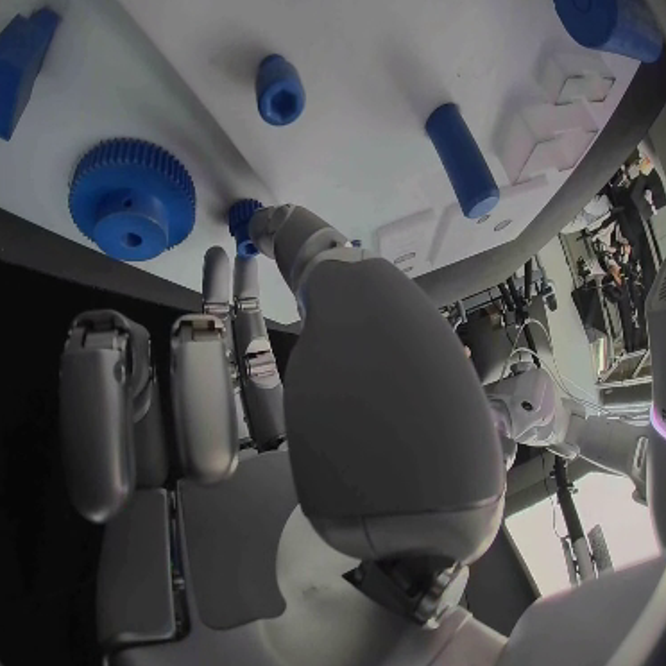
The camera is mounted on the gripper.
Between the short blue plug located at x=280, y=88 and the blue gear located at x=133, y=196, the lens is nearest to the short blue plug.
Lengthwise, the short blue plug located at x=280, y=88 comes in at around 1.7 cm.
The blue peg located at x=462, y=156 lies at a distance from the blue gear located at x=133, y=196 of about 13.0 cm.
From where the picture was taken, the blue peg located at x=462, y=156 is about 7.2 cm away.
